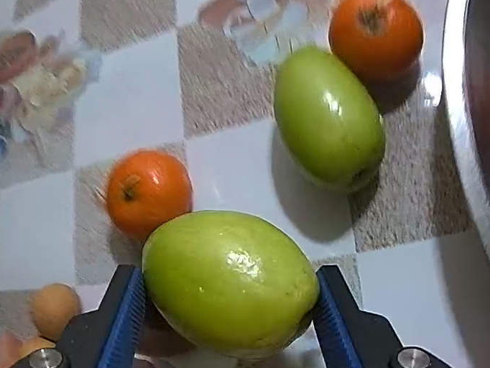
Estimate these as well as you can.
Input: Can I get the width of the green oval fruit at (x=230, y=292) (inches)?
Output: 1.6in
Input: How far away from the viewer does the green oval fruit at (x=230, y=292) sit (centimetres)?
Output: 10.6cm
